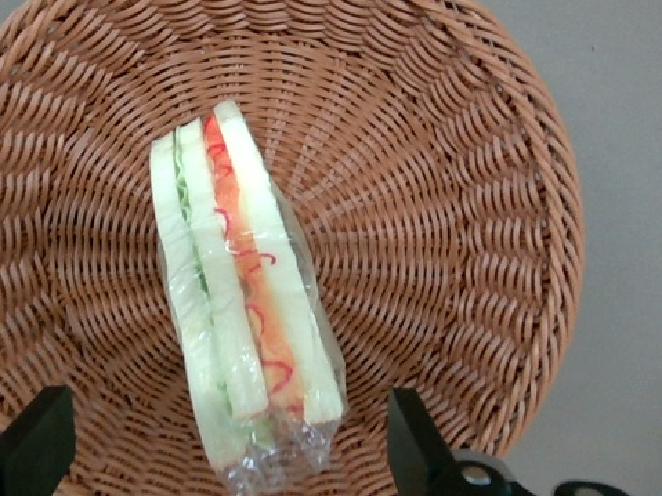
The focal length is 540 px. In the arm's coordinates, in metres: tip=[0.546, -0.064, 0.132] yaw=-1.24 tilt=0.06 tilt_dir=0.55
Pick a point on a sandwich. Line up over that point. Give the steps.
Sandwich: pixel (241, 303)
Where the gripper would land: (237, 385)
Error right in the picture ≈ 0.000 m
Error up in the picture ≈ 0.022 m
Picture right, in the arm's axes = (cos(yaw), sin(yaw)) = (cos(-1.24), sin(-1.24)) = (0.325, -0.946)
Picture up, in the arm's axes = (-sin(yaw), cos(yaw)) = (0.946, 0.325)
Move = error right × picture right + error up × picture up = 0.000 × (0.325, -0.946) + 0.022 × (0.946, 0.325) = (0.021, 0.007) m
Target = tip + move = (0.546, -0.064) + (0.021, 0.007) = (0.567, -0.057) m
Length of the move = √(0.021² + 0.007²) = 0.022 m
Lined up before the move (within 0.02 m)? 0.022 ≥ 0.02, so no
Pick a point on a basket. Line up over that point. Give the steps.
Basket: pixel (38, 136)
Where the gripper would land: (237, 385)
Error right in the picture ≈ -0.103 m
Error up in the picture ≈ 0.086 m
Picture right, in the arm's axes = (cos(yaw), sin(yaw)) = (cos(-1.24), sin(-1.24)) = (0.325, -0.946)
Picture up, in the arm's axes = (-sin(yaw), cos(yaw)) = (0.946, 0.325)
Move = error right × picture right + error up × picture up = -0.103 × (0.325, -0.946) + 0.086 × (0.946, 0.325) = (0.048, 0.125) m
Target = tip + move = (0.546, -0.064) + (0.048, 0.125) = (0.594, 0.061) m
Length of the move = √(0.048² + 0.125²) = 0.134 m
Lined up before the move (within 0.02 m)? 0.134 ≥ 0.02, so no
